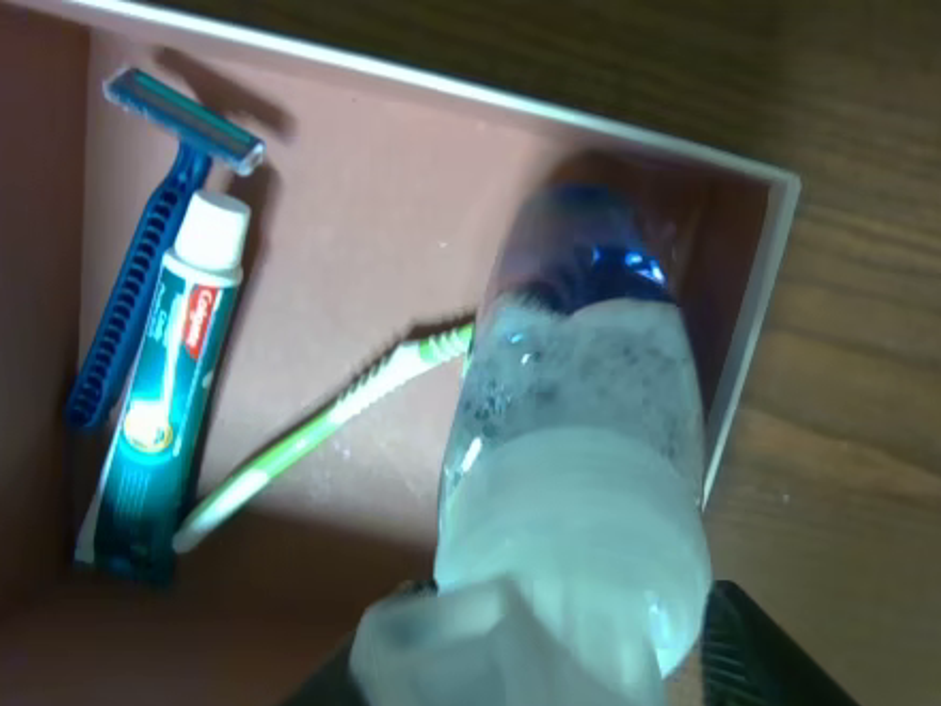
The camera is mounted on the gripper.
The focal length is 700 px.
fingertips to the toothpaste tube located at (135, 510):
19.7 centimeters
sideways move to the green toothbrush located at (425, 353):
left: 4.7 centimeters
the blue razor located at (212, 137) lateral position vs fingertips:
left: 9.9 centimeters
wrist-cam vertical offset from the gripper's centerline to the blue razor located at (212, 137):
up: 5.3 centimeters
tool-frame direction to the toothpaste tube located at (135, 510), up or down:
down
